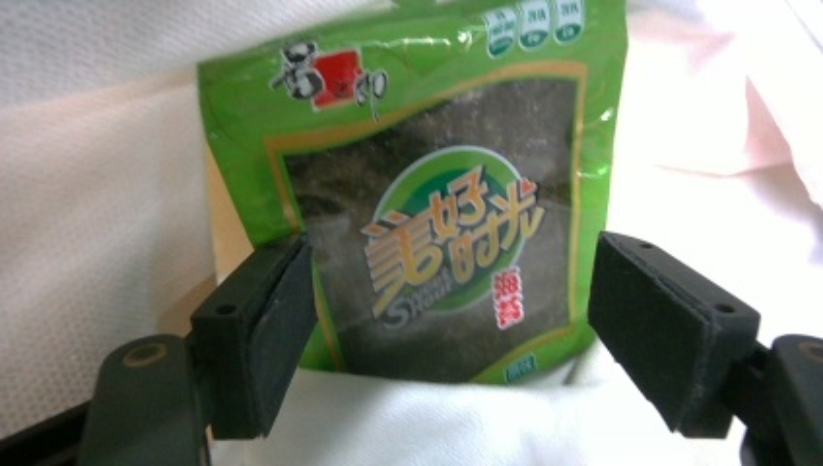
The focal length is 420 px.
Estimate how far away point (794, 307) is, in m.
0.187
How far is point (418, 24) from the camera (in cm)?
9.8
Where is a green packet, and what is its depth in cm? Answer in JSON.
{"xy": [410, 125], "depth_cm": 10.9}
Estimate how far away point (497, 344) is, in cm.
14.2
